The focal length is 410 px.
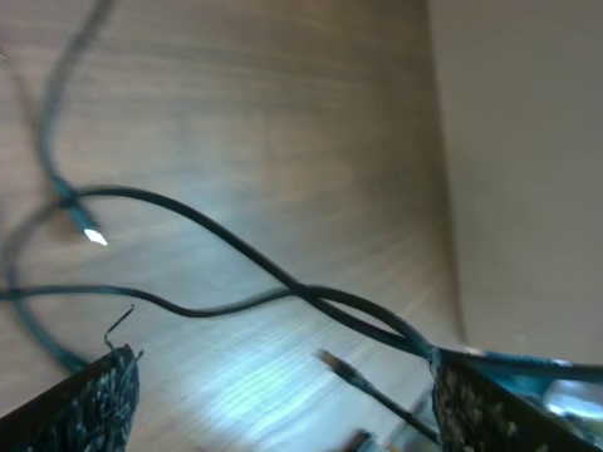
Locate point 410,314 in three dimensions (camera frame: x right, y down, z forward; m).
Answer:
(0.178, 0.145, 0.670)

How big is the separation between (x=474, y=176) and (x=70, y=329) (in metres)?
0.690

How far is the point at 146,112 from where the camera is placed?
336 mm

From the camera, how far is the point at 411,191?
26.66 inches

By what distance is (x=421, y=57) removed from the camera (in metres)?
0.716

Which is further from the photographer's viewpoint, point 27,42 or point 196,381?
point 196,381

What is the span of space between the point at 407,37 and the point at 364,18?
0.127 meters

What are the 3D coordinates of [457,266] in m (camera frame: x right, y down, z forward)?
(0.310, 0.081, 0.815)

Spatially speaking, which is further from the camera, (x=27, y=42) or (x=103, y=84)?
(x=103, y=84)

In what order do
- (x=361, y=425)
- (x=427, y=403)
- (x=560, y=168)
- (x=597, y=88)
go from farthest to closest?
1. (x=427, y=403)
2. (x=560, y=168)
3. (x=597, y=88)
4. (x=361, y=425)

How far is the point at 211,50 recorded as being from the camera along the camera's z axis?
38.6 centimetres

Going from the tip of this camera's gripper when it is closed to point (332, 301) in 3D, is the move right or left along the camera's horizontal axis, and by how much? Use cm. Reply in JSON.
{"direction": "right", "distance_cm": 4.2}

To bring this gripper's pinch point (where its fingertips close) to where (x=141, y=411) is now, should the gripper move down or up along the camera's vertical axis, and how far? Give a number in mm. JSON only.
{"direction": "down", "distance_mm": 117}

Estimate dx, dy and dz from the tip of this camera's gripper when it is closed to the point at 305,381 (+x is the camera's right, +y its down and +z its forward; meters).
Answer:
(0.008, 0.148, 0.382)

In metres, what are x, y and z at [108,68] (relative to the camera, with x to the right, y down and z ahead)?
(-0.150, -0.123, 0.313)

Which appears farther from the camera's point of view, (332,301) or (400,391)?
(400,391)

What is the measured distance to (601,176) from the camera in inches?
24.97

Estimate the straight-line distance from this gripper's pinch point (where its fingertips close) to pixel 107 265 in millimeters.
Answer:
260

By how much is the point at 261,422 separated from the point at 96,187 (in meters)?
0.287

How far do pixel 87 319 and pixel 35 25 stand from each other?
0.211 m

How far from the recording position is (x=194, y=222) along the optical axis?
0.368 metres

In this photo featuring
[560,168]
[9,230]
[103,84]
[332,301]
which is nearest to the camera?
[9,230]

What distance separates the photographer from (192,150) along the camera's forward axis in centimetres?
36.8

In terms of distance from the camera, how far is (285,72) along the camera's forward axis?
1.513 ft

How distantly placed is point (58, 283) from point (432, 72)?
697mm

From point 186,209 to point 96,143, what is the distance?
92 millimetres

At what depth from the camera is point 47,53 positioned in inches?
11.06
